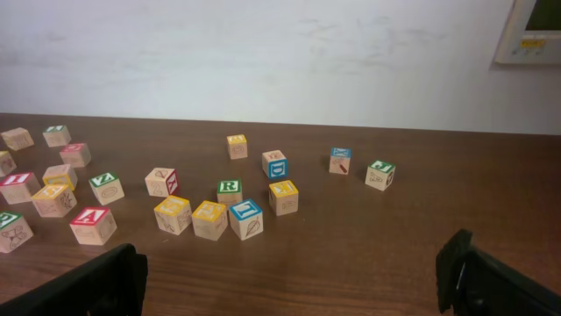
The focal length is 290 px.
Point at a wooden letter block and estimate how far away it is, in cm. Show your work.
Location: (16, 233)
Endpoints: (16, 214), (16, 247)
Apparent span = 247 - 214 = 33 px
True span ≈ 3.8 cm
Distance = focal length · true span / apparent span = 290 · 3.8 / 33 = 33.4 cm
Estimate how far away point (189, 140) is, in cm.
56.9
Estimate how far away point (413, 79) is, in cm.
57.9
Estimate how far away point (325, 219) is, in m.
0.370
